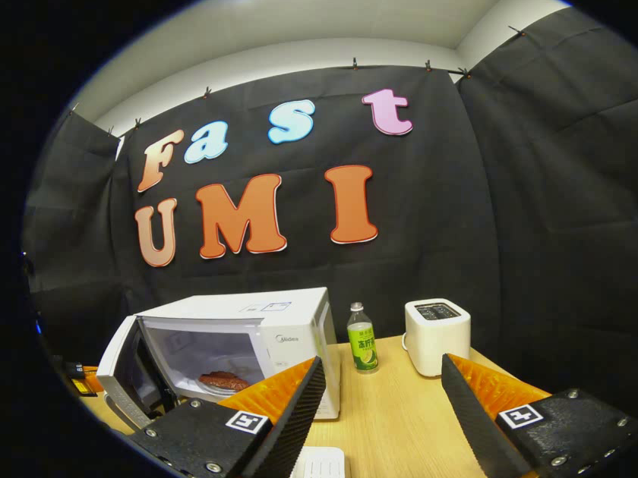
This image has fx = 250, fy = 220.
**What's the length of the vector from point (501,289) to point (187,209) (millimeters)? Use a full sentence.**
The estimated distance from point (187,209) to point (501,289) is 1389mm.

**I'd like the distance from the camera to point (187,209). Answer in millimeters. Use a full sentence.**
The distance from the camera to point (187,209) is 936mm.

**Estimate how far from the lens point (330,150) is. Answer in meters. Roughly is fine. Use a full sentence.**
Relative to the camera, point (330,150) sits at a depth of 0.91m.

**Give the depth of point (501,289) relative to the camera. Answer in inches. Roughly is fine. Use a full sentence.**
In camera coordinates, point (501,289) has a depth of 31in.

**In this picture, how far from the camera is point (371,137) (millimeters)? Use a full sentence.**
In this image, the depth of point (371,137) is roughly 908mm.

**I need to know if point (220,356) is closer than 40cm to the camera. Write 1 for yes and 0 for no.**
0

